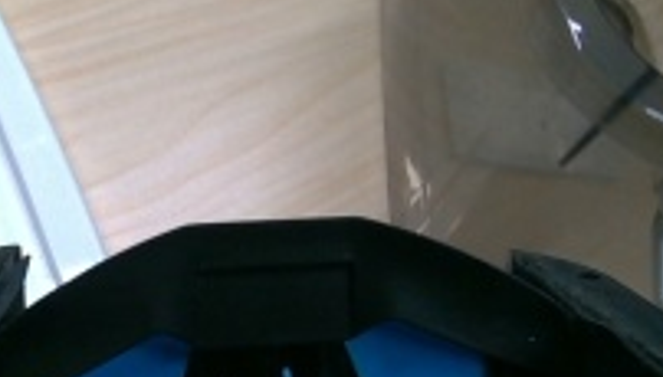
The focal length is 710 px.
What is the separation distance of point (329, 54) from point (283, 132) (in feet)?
0.155

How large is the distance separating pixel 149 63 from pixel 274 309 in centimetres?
22.2

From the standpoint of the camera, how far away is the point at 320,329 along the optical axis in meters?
0.074

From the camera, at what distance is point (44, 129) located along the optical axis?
244 mm

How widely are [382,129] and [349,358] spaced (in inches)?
8.56

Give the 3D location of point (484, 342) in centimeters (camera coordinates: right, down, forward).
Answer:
(1.6, 1.7, 7.8)

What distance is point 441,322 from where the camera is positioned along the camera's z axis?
0.077 m

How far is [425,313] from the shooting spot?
0.076 meters

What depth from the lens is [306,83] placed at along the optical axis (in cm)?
29.2

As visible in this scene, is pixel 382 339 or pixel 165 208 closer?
pixel 382 339

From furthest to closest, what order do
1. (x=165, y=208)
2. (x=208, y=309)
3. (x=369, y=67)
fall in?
(x=369, y=67)
(x=165, y=208)
(x=208, y=309)

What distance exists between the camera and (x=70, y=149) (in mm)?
246

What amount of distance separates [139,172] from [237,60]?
0.223 ft

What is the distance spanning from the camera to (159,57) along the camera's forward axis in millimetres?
280

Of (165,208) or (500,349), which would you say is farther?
(165,208)

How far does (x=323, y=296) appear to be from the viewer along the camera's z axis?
0.074 meters

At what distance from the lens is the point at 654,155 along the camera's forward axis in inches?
5.30

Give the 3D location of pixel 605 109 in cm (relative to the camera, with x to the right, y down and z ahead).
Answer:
(4.6, -1.3, 13.4)

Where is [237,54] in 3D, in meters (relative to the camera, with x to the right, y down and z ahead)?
(-0.038, -0.054, 0.291)

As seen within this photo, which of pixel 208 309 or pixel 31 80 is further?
pixel 31 80

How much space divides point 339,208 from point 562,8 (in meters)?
0.138

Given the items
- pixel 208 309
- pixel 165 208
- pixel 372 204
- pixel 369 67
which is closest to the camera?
pixel 208 309
